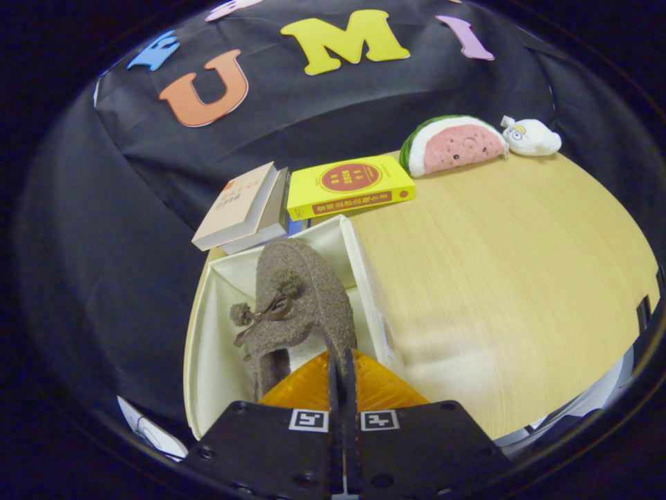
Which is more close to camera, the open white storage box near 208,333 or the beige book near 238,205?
Of the open white storage box near 208,333 and the beige book near 238,205, the lower depth value goes to the open white storage box.
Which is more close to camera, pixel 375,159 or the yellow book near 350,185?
Of pixel 375,159 and the yellow book near 350,185, the lower depth value goes to the yellow book near 350,185.
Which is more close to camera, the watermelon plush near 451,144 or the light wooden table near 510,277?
Of the watermelon plush near 451,144 and the light wooden table near 510,277, the lower depth value goes to the light wooden table.
